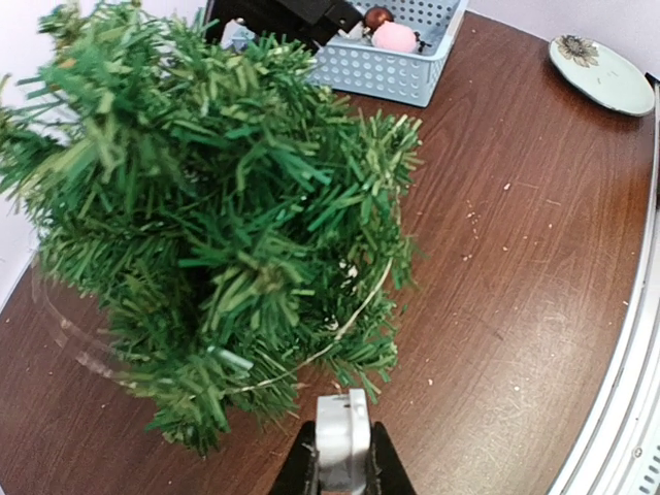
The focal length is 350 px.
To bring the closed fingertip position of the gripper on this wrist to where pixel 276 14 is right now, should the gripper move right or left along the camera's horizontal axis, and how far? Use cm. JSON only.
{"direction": "left", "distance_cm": 3.3}

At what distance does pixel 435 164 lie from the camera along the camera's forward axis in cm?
36.8

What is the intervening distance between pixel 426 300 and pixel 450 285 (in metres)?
0.028

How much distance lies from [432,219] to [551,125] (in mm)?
231

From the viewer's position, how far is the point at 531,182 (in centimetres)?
34.5

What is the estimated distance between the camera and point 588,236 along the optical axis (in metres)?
0.311

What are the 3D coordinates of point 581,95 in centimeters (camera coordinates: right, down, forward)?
(36.4, -24.6, 39.5)

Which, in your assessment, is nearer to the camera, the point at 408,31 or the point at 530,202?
the point at 530,202

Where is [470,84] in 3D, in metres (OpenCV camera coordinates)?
(0.183, -0.243, 0.418)

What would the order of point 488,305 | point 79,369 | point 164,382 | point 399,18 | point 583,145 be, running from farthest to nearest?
1. point 399,18
2. point 583,145
3. point 79,369
4. point 488,305
5. point 164,382

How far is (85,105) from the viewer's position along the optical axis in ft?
0.201

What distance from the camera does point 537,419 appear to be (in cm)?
25.2

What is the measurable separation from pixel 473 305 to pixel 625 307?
0.177 meters

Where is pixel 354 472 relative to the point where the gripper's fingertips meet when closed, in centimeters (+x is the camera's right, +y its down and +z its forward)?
(0.2, -0.5, -2.5)

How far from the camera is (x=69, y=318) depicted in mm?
350

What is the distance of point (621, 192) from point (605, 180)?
2.5 centimetres

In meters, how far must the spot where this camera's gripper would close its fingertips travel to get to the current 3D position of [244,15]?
0.194

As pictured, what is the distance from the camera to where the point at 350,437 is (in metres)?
0.078

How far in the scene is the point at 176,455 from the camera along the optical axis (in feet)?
0.903

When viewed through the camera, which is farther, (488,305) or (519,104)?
(519,104)

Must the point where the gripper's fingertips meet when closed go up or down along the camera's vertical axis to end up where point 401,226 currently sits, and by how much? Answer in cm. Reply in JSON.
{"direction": "up", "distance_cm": 8.5}

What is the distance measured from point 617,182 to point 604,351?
21.8 cm

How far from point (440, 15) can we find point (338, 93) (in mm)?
222

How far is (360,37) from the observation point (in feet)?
1.543

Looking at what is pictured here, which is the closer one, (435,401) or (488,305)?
(435,401)

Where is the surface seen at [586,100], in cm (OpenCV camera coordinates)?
(36.8, -23.5, 39.0)

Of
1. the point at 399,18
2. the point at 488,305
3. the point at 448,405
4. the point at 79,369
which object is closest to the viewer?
the point at 448,405
